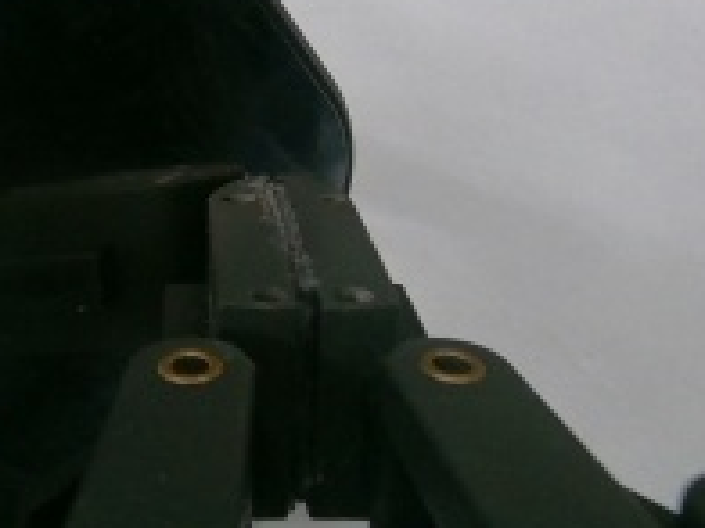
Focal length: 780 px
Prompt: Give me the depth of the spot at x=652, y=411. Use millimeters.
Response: approximately 197 millimeters

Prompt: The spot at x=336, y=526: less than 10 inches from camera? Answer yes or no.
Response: yes

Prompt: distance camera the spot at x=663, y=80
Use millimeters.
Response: approximately 234 millimeters

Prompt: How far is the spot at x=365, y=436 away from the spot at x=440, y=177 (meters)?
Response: approximately 0.154 meters

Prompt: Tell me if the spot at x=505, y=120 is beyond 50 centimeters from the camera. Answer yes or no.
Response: no

